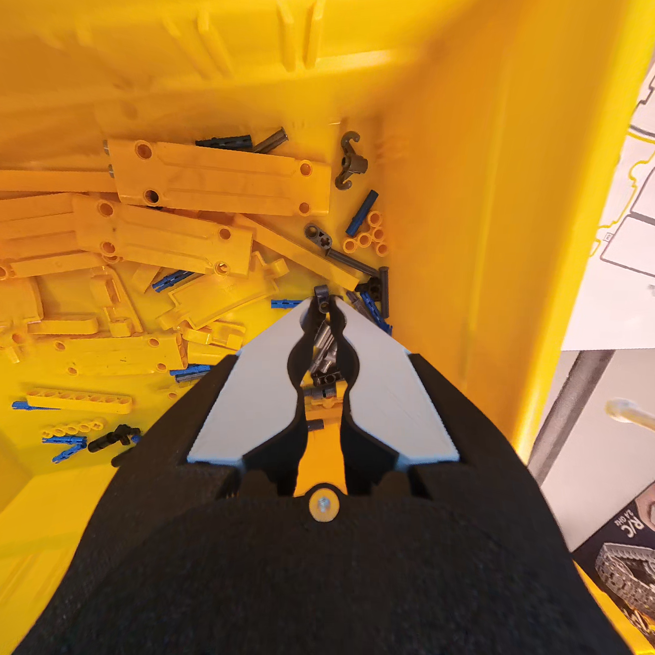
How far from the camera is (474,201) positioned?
0.081 meters

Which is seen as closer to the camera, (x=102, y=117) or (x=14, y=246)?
(x=102, y=117)

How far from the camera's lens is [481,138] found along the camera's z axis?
0.073 m

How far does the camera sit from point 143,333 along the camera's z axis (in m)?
0.152

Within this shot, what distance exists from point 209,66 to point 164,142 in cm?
6.0

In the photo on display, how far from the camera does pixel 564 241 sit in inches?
2.27

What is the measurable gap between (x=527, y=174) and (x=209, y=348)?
156 mm

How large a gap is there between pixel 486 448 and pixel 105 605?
76 millimetres

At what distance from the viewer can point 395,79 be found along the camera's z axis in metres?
0.091

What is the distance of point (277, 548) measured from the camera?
4.6 cm

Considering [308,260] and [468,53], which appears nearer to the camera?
[468,53]

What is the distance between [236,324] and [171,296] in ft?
0.118

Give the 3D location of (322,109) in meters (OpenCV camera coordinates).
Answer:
(-0.002, -0.086, 0.108)

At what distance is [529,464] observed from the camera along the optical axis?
0.258 metres

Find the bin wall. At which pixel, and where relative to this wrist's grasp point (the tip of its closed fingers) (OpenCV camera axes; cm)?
(546, 232), offset (4.9, -0.7, -9.2)

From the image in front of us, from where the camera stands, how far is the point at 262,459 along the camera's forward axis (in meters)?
0.065

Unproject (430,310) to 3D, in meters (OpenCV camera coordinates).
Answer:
(0.045, -0.007, 0.120)
